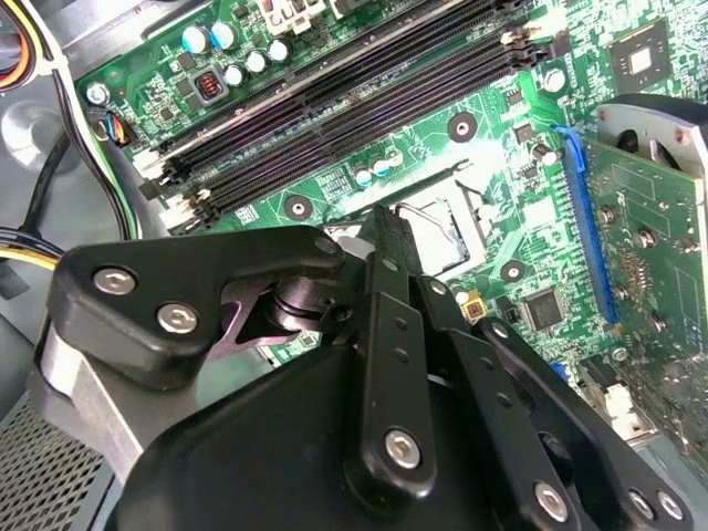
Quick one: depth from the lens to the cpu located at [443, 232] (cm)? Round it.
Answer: 19
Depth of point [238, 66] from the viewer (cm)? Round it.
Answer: 15
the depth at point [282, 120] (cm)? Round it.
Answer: 16
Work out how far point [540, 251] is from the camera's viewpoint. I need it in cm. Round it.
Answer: 20
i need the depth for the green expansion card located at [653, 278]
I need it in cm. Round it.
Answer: 16
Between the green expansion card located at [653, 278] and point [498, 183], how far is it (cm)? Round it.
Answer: 7
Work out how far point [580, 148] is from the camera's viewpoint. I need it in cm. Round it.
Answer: 17
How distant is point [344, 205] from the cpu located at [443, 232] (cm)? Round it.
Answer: 4
